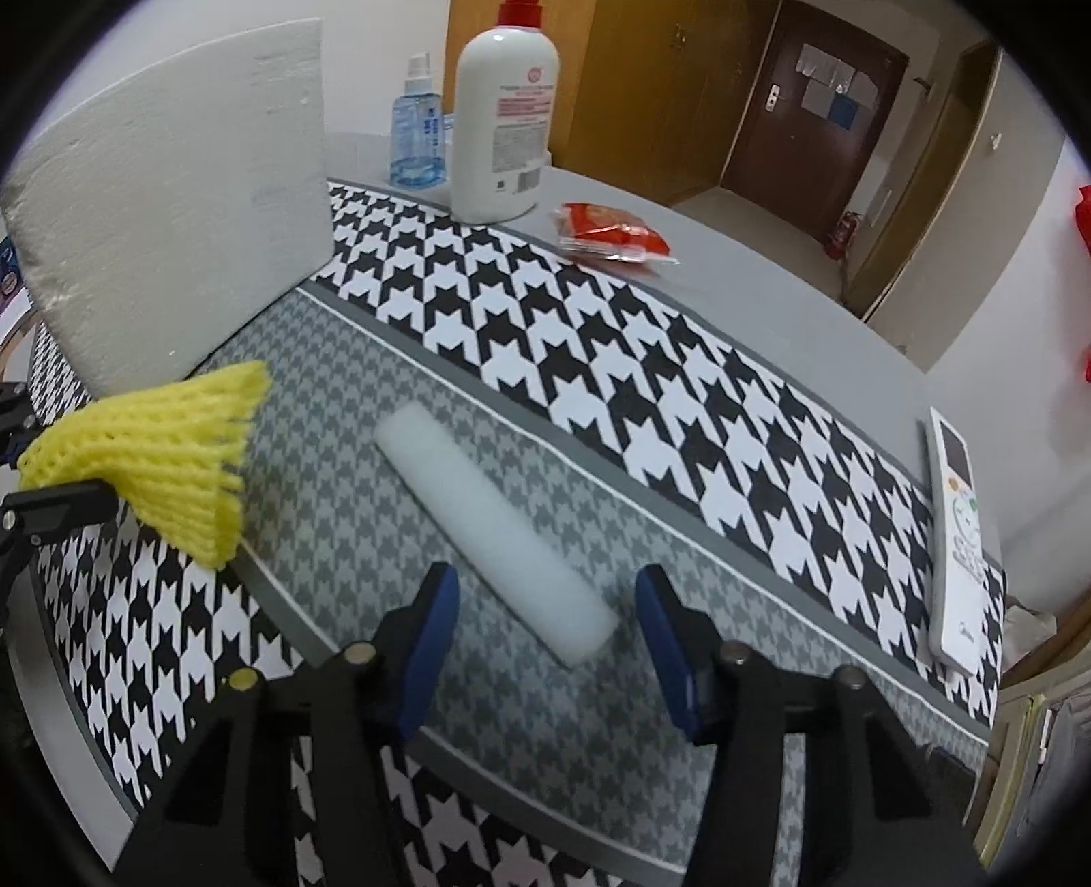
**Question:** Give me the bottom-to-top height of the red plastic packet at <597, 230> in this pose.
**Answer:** Around 27 millimetres.

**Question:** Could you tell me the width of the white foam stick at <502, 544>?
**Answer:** Around 22 millimetres.

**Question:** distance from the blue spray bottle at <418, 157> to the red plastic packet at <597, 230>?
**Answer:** Around 189 millimetres.

